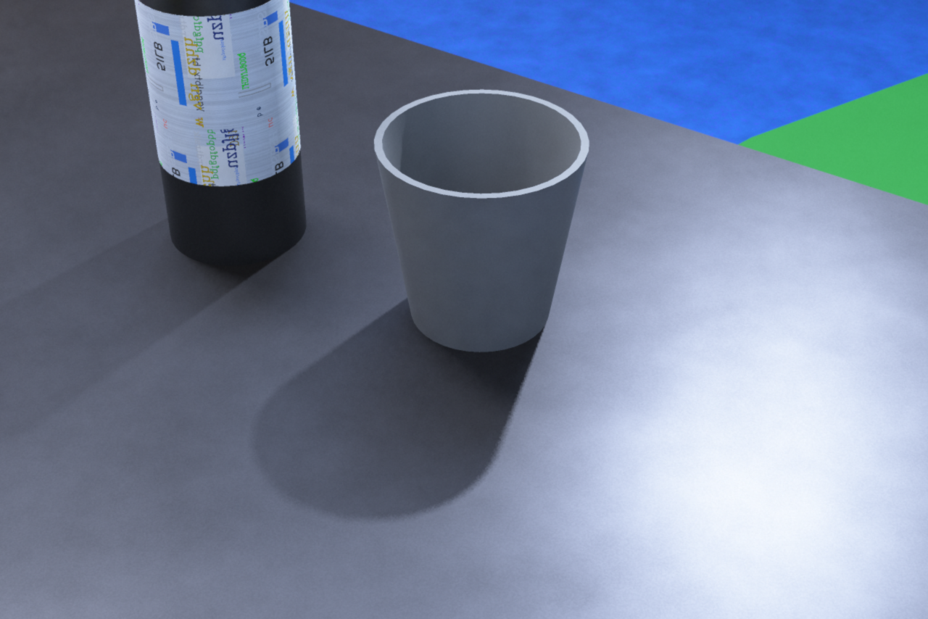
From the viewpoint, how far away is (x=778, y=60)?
2.36m

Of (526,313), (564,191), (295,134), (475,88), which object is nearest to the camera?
(564,191)

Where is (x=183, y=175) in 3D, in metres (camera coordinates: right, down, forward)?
(-0.115, -0.055, 0.577)

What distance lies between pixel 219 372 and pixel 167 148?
0.328ft

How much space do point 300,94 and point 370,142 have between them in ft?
0.20

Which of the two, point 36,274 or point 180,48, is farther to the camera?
point 36,274

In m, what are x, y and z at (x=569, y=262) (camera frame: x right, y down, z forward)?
(0.045, -0.020, 0.601)

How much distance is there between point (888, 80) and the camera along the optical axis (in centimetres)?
230.2

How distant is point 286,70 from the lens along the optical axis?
56.6 centimetres

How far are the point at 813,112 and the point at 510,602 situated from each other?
1.89 m

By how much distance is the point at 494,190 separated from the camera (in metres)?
0.58

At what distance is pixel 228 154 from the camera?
566mm

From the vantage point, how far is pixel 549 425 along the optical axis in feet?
1.70

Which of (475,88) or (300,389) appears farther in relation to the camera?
(475,88)

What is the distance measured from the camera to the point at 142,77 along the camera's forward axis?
737 millimetres

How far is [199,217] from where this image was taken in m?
0.59

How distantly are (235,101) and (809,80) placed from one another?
6.196 ft
